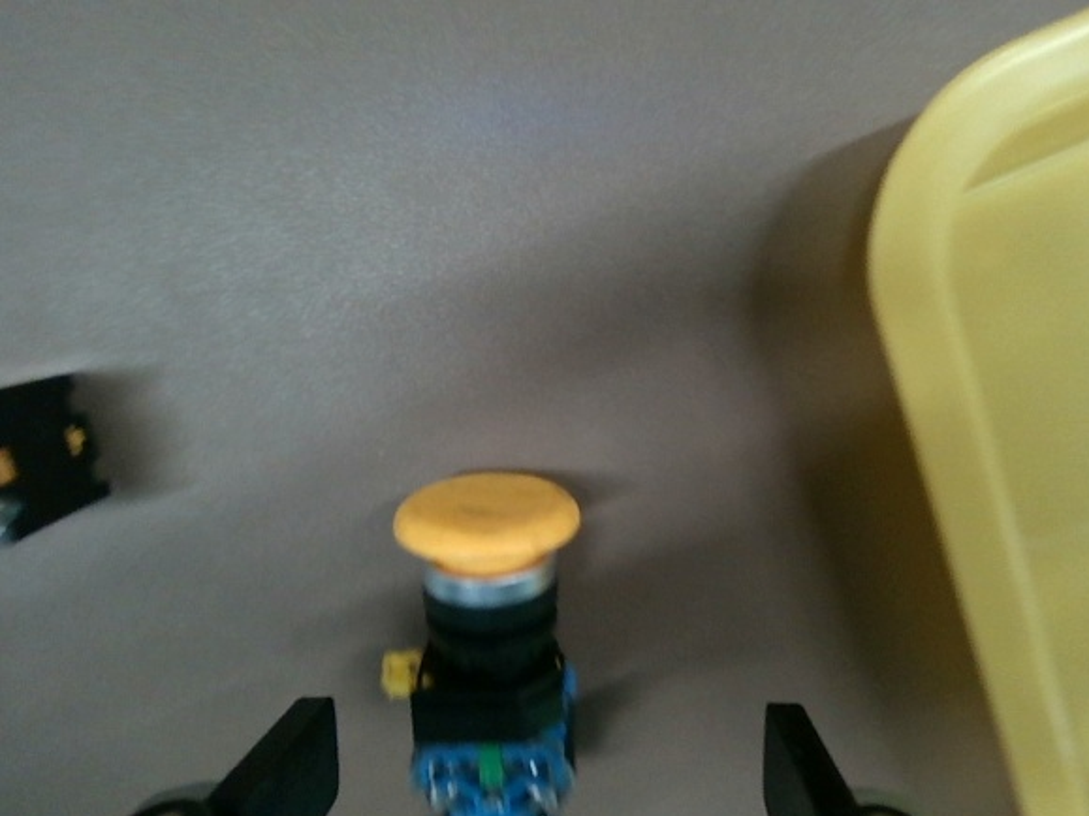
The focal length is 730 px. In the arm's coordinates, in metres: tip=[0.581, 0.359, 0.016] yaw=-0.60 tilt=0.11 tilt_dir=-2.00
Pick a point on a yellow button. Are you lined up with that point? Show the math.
Yellow button: at (486, 649)
Going straight down, the gripper lands at: (558, 719)
Offset right in the image ≈ -0.015 m
Offset up in the image ≈ 0.021 m
Image right, in the arm's axes = (cos(yaw), sin(yaw)) = (cos(-0.60), sin(-0.60)) = (0.825, -0.565)
Image up, in the arm's axes = (-sin(yaw), cos(yaw)) = (0.565, 0.825)
Move = offset right × image right + offset up × image up = -0.015 × (0.825, -0.565) + 0.021 × (0.565, 0.825) = (-0.001, 0.026) m
New position = tip + move = (0.581, 0.359) + (-0.001, 0.026) = (0.580, 0.385) m
Distance to move = √((-0.001)² + 0.026²) = 0.026 m
Lined up (within 0.02 m)? 0.026 ≥ 0.02, so no
